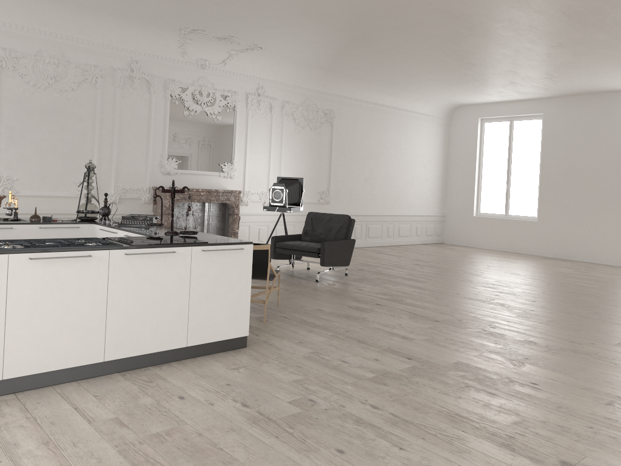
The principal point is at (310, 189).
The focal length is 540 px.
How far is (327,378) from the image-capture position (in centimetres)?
385

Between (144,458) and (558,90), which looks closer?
(144,458)

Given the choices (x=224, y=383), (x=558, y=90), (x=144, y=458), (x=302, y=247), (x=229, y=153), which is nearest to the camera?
(x=144, y=458)

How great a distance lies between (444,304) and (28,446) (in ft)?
16.4

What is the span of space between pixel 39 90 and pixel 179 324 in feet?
18.0

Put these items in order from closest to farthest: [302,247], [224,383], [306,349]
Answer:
[224,383], [306,349], [302,247]

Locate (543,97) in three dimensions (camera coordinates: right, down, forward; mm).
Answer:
(5649, -2230, 12986)

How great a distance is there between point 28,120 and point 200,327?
209 inches

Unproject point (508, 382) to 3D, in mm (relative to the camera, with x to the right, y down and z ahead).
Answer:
(1462, 1421, 3959)

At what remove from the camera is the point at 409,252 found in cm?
1229

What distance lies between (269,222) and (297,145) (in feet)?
5.71

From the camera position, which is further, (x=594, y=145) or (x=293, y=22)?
(x=594, y=145)

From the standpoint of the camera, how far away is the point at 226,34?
888 centimetres

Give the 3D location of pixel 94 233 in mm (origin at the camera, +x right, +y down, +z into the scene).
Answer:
(-2238, 455, 5566)

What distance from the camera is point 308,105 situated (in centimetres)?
1139

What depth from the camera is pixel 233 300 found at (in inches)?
172

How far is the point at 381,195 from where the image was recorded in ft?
43.2

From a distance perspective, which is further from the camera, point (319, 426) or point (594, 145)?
point (594, 145)

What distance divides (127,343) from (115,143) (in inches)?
218

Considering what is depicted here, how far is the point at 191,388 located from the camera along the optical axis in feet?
11.6

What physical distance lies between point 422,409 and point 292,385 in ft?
2.89

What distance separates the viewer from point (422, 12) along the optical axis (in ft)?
23.9

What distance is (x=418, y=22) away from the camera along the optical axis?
25.3 feet
